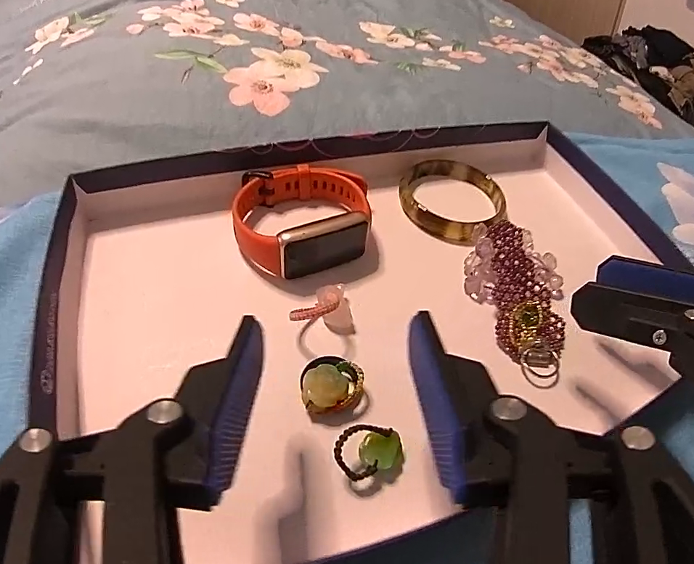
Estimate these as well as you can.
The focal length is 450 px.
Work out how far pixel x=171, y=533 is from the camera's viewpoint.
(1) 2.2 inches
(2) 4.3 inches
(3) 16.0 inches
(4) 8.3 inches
1

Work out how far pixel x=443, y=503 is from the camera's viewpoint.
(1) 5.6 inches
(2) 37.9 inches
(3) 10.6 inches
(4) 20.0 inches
1

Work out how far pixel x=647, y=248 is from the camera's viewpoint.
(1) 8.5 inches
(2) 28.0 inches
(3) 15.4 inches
1

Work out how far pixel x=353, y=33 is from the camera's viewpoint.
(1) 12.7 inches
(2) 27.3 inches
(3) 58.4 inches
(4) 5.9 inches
2

